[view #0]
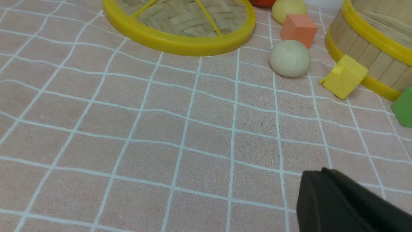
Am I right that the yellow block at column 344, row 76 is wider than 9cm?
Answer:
No.
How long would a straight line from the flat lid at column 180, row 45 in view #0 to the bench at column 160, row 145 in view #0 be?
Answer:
14.8cm.
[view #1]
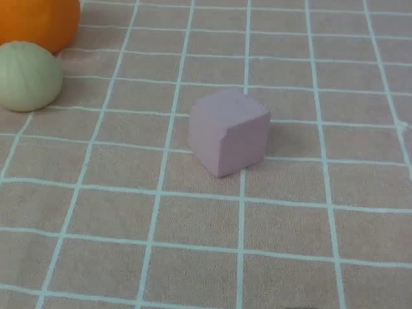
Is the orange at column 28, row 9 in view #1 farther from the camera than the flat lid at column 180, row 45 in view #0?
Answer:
Yes.
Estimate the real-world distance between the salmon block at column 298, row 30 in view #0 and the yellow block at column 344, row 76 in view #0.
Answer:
10.0cm.
